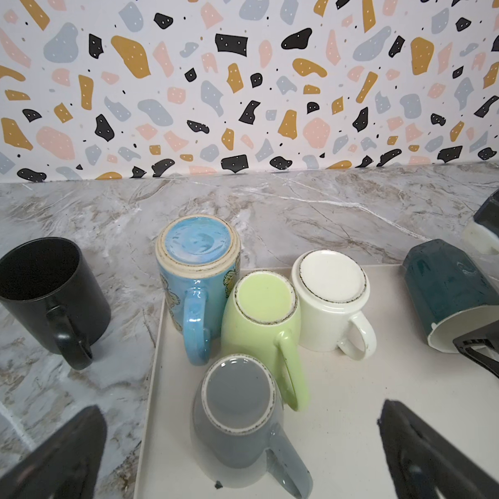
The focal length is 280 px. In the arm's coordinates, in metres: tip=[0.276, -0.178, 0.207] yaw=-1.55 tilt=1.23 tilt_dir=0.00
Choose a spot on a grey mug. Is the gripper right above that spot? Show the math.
Grey mug: pixel (234, 414)
Spot straight below the gripper: (231, 495)
Error right in the picture ≈ -0.001 m
Error up in the picture ≈ 0.029 m
Picture right, in the arm's axes = (cos(yaw), sin(yaw)) = (cos(-1.55), sin(-1.55)) = (0.021, -1.000)
Picture up, in the arm's axes = (-sin(yaw), cos(yaw)) = (1.000, 0.021)
Move = error right · picture right + error up · picture up = -0.001 · (0.021, -1.000) + 0.029 · (1.000, 0.021) = (0.029, 0.002) m
New position = tip + move = (0.276, -0.178) + (0.029, 0.002) = (0.305, -0.176) m
Length of the move = √(0.029² + 0.002²) = 0.029 m
Lined up (within 0.02 m)? 0.029 ≥ 0.02, so no
